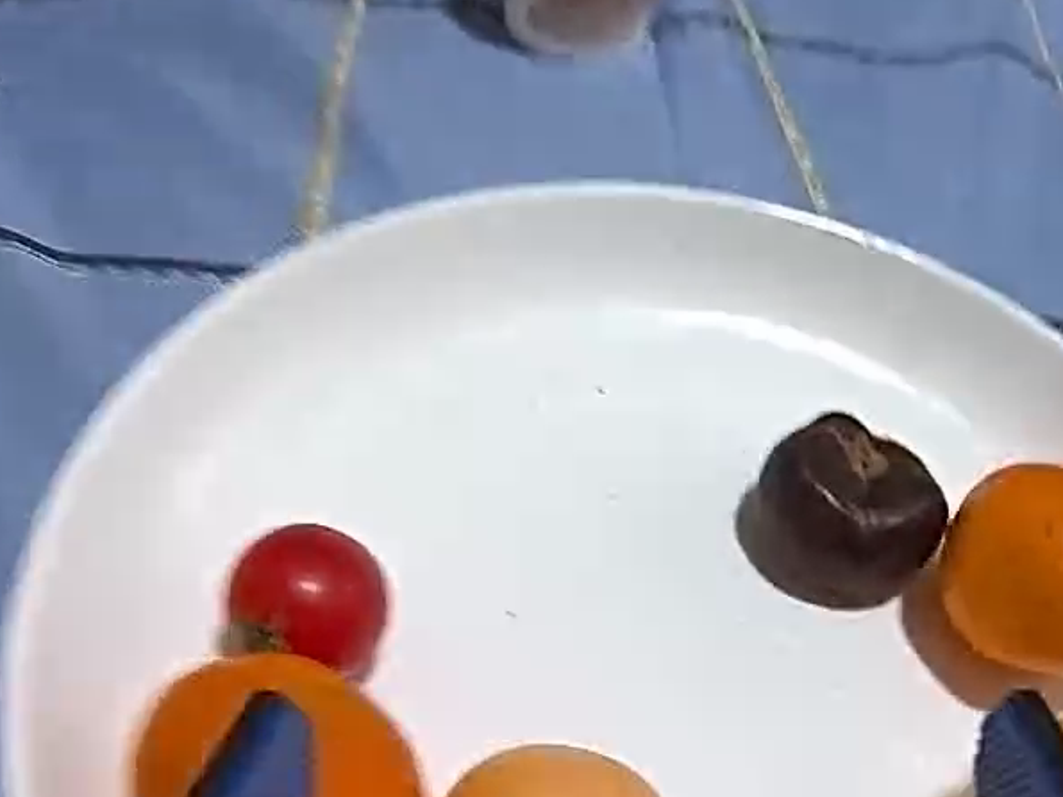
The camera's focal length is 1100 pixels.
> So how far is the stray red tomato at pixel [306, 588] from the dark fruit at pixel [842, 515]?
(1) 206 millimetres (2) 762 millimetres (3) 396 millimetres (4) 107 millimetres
4
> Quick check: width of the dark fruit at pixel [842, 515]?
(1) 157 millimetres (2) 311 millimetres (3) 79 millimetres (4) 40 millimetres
4
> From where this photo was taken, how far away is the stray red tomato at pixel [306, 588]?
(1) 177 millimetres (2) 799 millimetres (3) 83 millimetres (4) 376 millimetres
1
